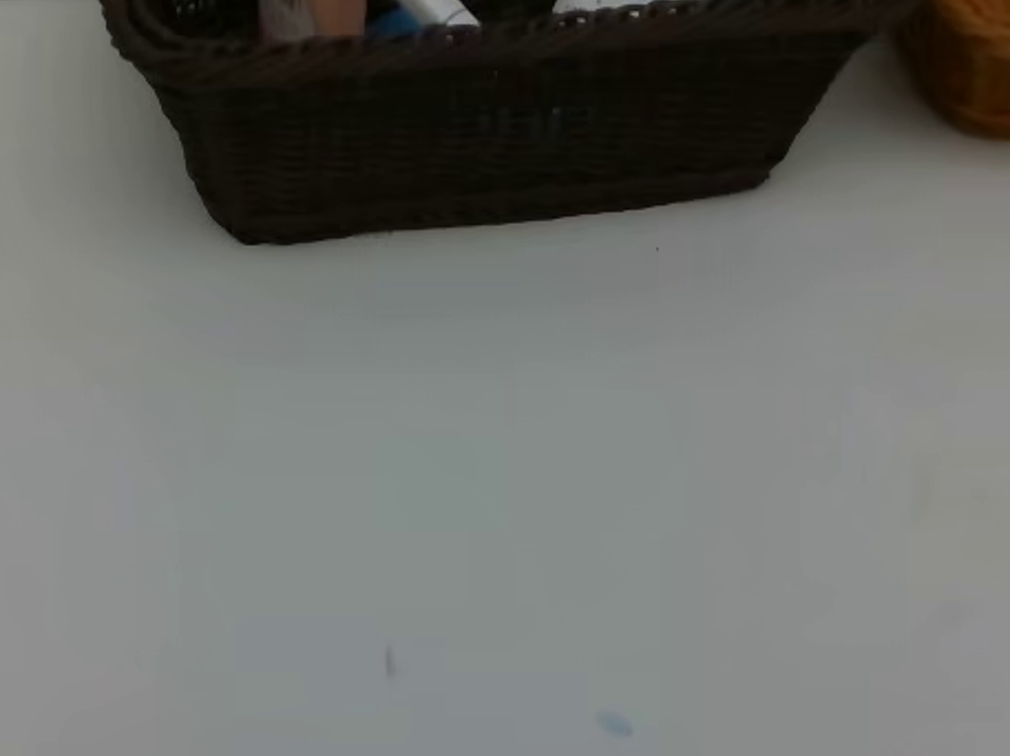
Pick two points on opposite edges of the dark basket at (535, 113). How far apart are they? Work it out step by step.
Physical size ~ 23.3 cm
Opposite edges: (162, 103), (816, 103)
Apparent size = 816 - 162 = 654 px
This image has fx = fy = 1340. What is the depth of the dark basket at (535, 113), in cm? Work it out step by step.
Depth = focal length * physical size / apparent size = 1340 * 23.3 / 654 = 47.7 cm
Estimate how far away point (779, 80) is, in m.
0.47
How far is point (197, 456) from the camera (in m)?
0.44
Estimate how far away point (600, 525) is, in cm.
42.2
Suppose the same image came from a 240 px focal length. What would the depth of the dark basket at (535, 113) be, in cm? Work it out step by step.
Depth = focal length * physical size / apparent size = 240 * 23.3 / 654 = 8.6 cm
